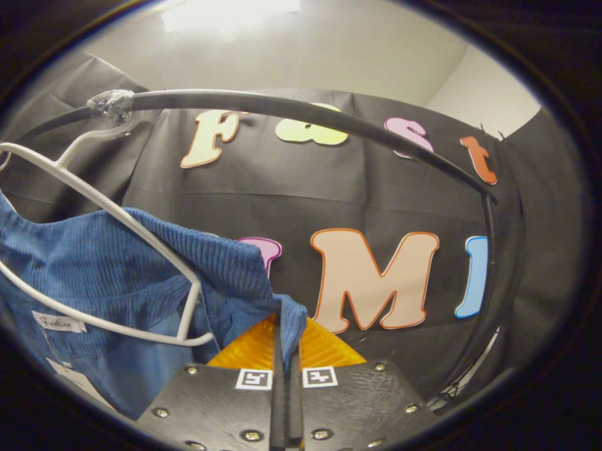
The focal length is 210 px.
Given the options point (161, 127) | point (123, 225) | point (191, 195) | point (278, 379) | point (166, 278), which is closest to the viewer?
point (278, 379)

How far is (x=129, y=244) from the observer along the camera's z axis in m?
0.103

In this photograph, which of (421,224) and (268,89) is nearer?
(421,224)

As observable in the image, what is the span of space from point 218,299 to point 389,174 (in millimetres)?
564

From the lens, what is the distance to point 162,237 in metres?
0.110

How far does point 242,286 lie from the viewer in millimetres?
124

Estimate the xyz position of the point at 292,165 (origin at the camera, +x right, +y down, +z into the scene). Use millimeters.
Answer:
(-22, -191, 542)

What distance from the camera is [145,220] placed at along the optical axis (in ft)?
0.338

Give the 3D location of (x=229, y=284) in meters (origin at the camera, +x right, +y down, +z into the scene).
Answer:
(-0.047, 0.045, 0.123)

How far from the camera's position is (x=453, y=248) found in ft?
1.488

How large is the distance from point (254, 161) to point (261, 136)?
12.1 centimetres

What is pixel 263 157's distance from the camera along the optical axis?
557 mm

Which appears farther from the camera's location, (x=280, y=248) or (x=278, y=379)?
(x=280, y=248)

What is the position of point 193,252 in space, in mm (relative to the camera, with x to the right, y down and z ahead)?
(-68, 20, 114)

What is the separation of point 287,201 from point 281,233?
0.316 ft

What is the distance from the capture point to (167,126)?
642 mm

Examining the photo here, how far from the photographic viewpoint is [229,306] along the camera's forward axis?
0.135m

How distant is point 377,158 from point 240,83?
83.7 cm

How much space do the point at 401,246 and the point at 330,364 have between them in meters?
0.454

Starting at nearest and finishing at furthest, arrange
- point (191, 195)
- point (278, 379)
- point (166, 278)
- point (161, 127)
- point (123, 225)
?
point (278, 379), point (123, 225), point (166, 278), point (191, 195), point (161, 127)

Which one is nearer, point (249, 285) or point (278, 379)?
point (278, 379)

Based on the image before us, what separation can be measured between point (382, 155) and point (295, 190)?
12.13 inches

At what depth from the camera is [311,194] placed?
1.675 feet
